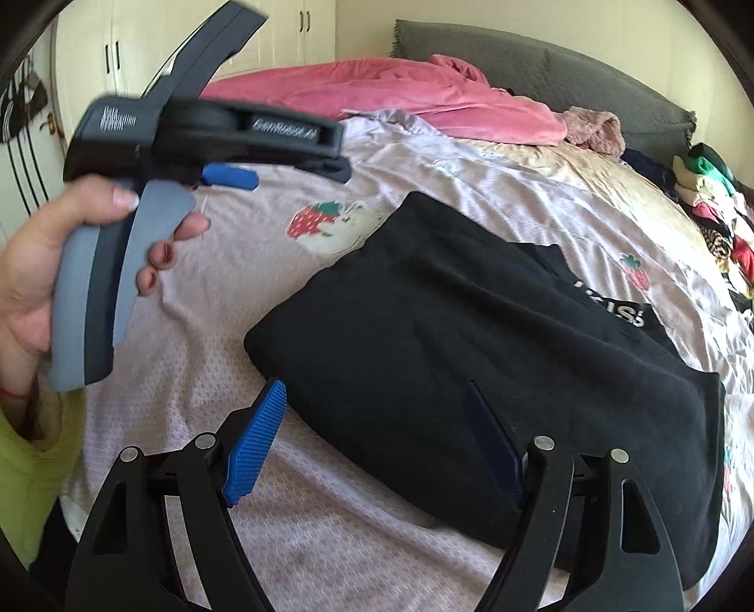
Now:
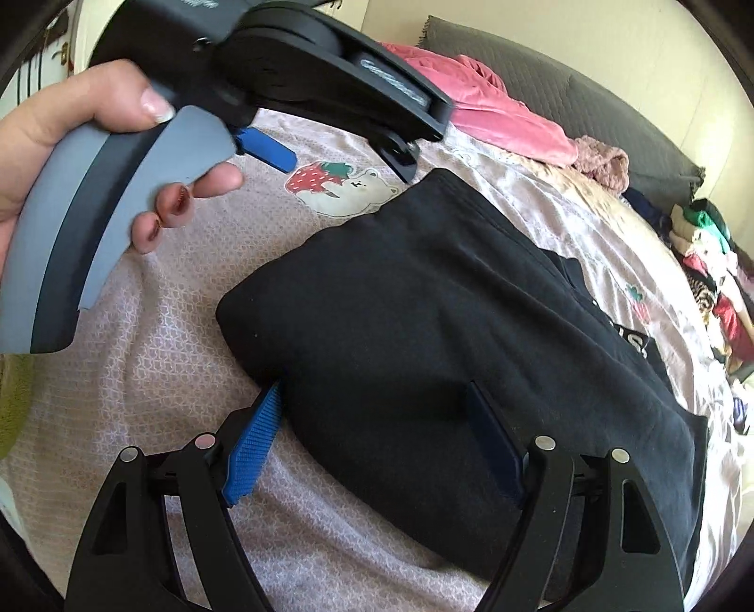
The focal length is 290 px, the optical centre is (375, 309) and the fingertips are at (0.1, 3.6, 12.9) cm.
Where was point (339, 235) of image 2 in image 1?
[331, 276]
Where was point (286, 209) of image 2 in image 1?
[289, 255]
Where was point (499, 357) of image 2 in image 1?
[480, 355]
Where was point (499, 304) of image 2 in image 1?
[474, 309]
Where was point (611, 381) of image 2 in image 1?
[583, 359]
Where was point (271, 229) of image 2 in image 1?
[279, 275]
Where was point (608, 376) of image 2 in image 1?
[579, 355]
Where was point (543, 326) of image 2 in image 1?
[517, 322]
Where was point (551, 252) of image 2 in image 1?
[529, 244]
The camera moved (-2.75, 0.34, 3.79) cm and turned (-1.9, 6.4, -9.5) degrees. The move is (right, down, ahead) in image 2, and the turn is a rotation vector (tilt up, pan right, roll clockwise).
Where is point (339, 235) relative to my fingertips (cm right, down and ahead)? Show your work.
Same point in image 1: (331, 276)
Lens distortion: small
Without the rotation = (331, 276) rotated by (1.9, -6.4, 9.5) degrees = (304, 256)
Shift in x = 304 - 339 = -35 px
Pixels from centre = 304 - 375 = -71 px
Depth = (focal length · move right - pixels from centre · move ahead) / shift = (290 · (-2.75) - (-71) · 3.79) / (-35) = (-797.5 - (-269.09)) / (-35) = -528.41 / (-35) = 15.1 cm
Right of the camera = (x - centre x) · depth / focal length = (339 - 375) · 15.1 / 290 = -1.9 cm
Down from the camera = (y - centre y) · depth / focal length = (235 - 309) · 15.1 / 290 = -3.9 cm
Offset = (right, down, depth) - fingertips = (-1.9, -3.9, 15.1) - (0.1, 3.6, 12.9) = (-2.0, -7.5, 2.2) cm
Would closing now pinch that exact spot? no
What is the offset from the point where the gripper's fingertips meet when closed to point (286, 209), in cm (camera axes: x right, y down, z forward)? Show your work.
Same point in image 1: (289, 255)
Lens distortion: too large to triangulate
Estimated depth ≈ 19.4 cm
Right of the camera ≈ -6.4 cm
Down from the camera ≈ -7.3 cm
Offset = (right, down, depth) - fingertips = (-6.4, -7.3, 19.4) - (0.1, 3.6, 12.9) = (-6.5, -10.9, 6.5) cm
Would closing now pinch that exact spot? no
